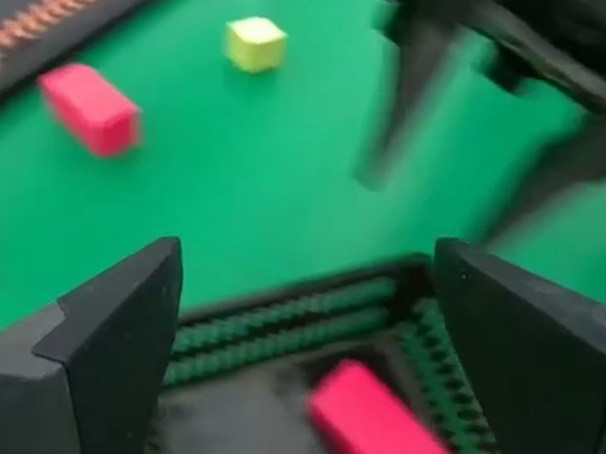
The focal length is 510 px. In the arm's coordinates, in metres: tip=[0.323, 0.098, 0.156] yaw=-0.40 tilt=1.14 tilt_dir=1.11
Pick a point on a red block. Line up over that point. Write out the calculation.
Red block: pixel (377, 414)
Going straight down, the gripper lands: below the picture
Offset right in the picture ≈ 0.062 m
Offset up in the picture ≈ 0.023 m
Picture right, in the arm's axes = (cos(yaw), sin(yaw)) = (cos(-0.40), sin(-0.40)) = (0.921, -0.389)
Picture up, in the arm's axes = (-sin(yaw), cos(yaw)) = (0.389, 0.921)
Move = offset right * picture right + offset up * picture up = 0.062 * (0.921, -0.389) + 0.023 * (0.389, 0.921) = (0.066, -0.003) m
New position = tip + move = (0.323, 0.098) + (0.066, -0.003) = (0.389, 0.095) m
Length of the move = sqrt(0.066^2 + (-0.003)^2) = 0.066 m
Already lined up (within 0.02 m)? 0.066 >= 0.02, so no
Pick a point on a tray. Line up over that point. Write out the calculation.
Tray: pixel (289, 322)
Going straight down, the gripper lands: below the picture
Offset right in the picture ≈ 0.021 m
Offset up in the picture ≈ 0.056 m
Picture right, in the arm's axes = (cos(yaw), sin(yaw)) = (cos(-0.40), sin(-0.40)) = (0.921, -0.389)
Picture up, in the arm's axes = (-sin(yaw), cos(yaw)) = (0.389, 0.921)
Move = offset right * picture right + offset up * picture up = 0.021 * (0.921, -0.389) + 0.056 * (0.389, 0.921) = (0.041, 0.043) m
New position = tip + move = (0.323, 0.098) + (0.041, 0.043) = (0.364, 0.141) m
Length of the move = sqrt(0.041^2 + 0.043^2) = 0.059 m
Already lined up (within 0.02 m)? 0.059 >= 0.02, so no
